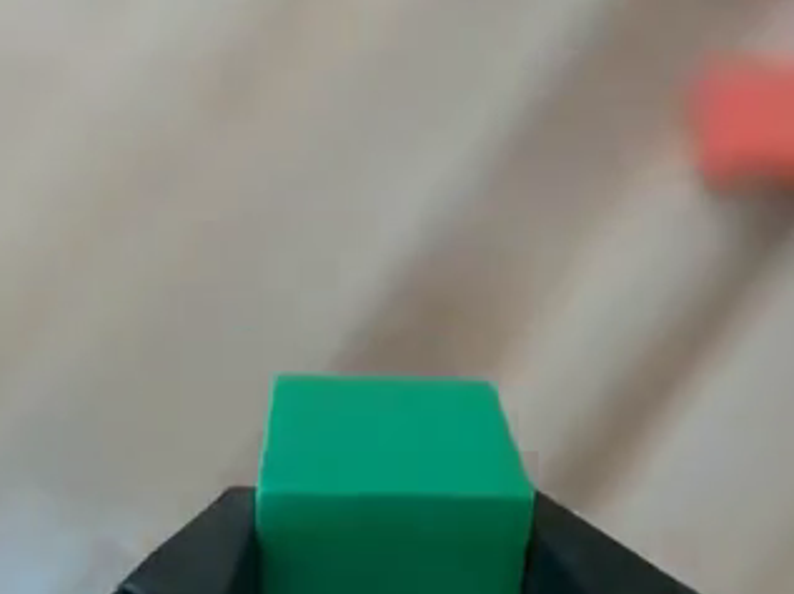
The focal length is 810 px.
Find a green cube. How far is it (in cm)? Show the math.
Position in the image: (394, 489)
Edge pixels: (258, 532), (528, 541)
Apparent size = sqrt((528 - 258)^2 + (541 - 532)^2) = 270 px
True size ≈ 3.0 cm
Distance = focal length * true size / apparent size = 810 * 3.0 / 270 = 9.0 cm
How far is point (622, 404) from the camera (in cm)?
22.9
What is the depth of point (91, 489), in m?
0.222
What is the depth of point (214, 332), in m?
0.224
